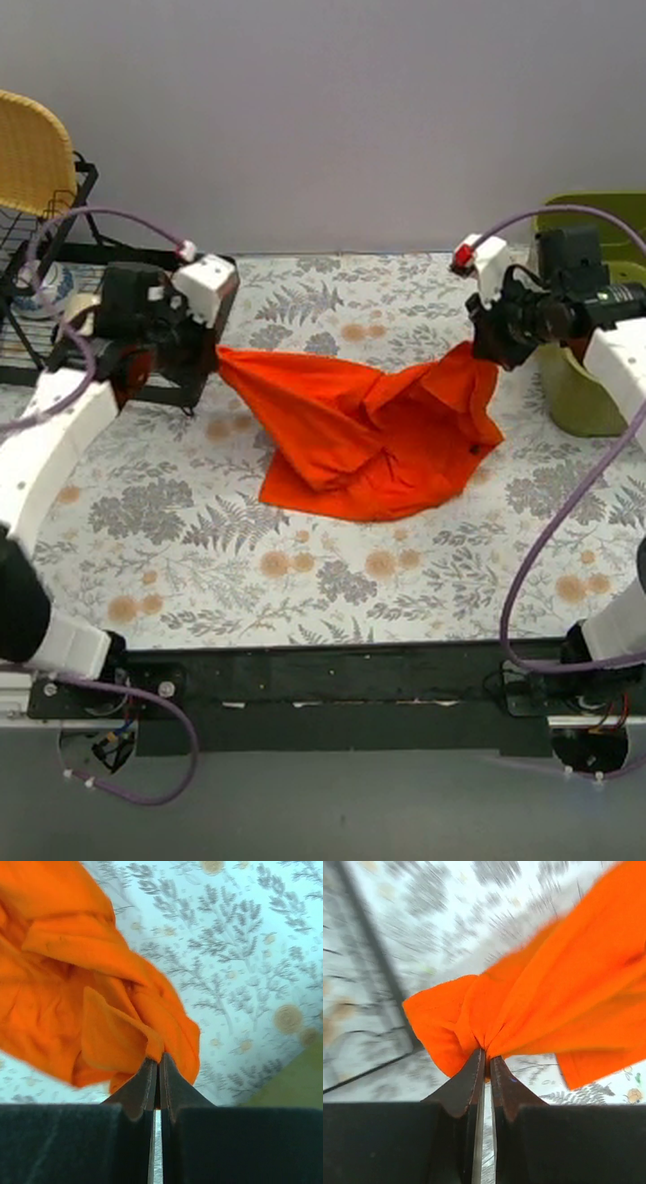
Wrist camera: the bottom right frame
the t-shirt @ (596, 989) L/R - right
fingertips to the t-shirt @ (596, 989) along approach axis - 108 mm
